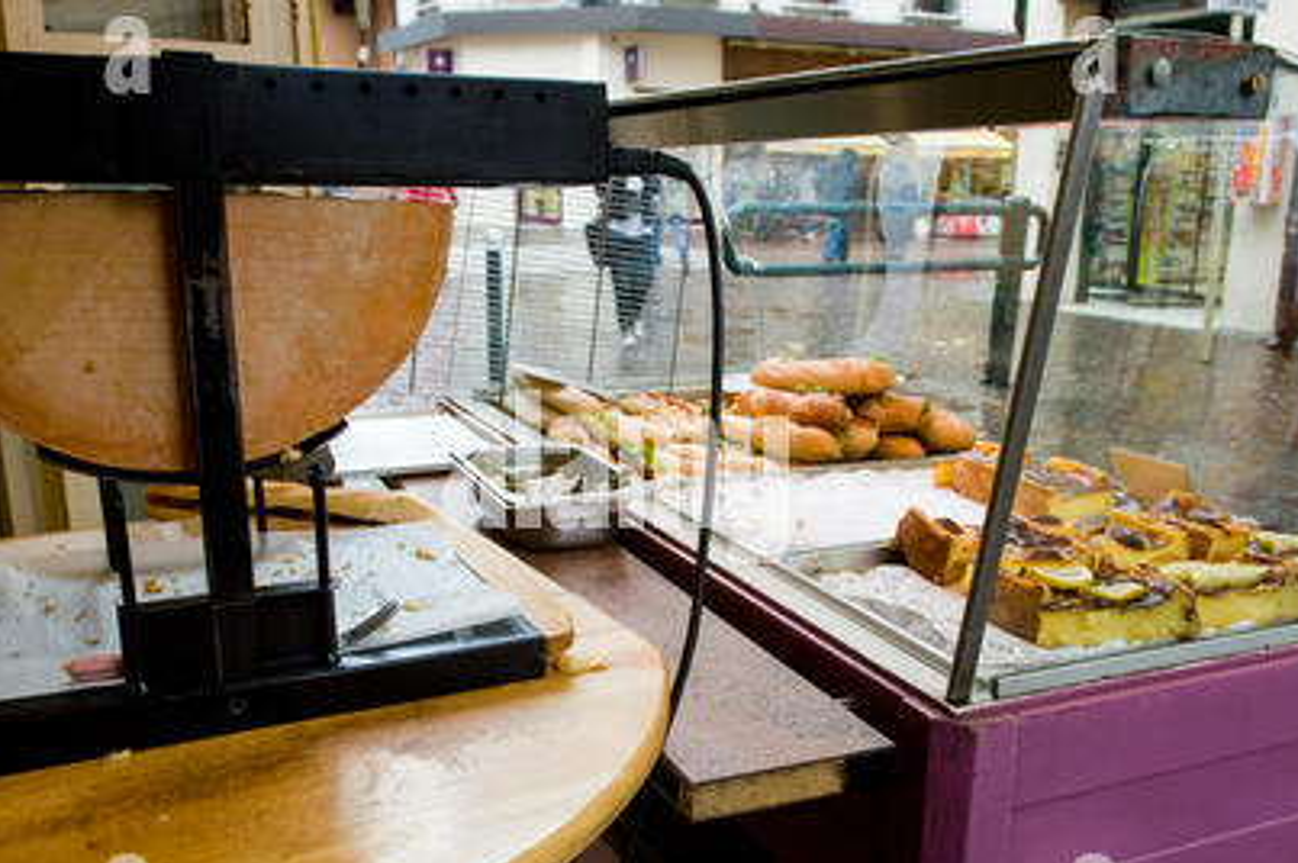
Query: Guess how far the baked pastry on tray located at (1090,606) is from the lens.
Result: about 121 centimetres
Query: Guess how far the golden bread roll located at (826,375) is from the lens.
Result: about 179 centimetres
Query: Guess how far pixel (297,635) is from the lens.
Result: about 89 centimetres
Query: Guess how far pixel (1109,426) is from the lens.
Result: about 159 centimetres
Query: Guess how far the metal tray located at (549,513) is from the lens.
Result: about 143 centimetres
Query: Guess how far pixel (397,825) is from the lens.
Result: about 82 centimetres
